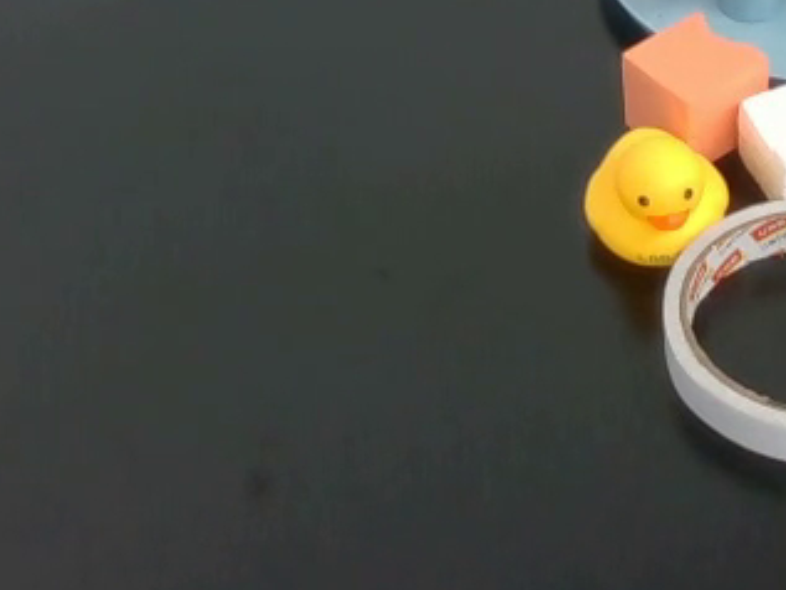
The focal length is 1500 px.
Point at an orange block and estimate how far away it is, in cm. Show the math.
Position in the image: (688, 75)
Edges: (628, 51), (737, 110)
Apparent size = sqrt((737 - 628)^2 + (110 - 51)^2) = 124 px
Physical size: about 4.4 cm
Depth = focal length * physical size / apparent size = 1500 * 4.4 / 124 = 53.2 cm
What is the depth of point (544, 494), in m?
0.452
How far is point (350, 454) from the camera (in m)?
0.471
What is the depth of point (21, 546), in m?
0.465
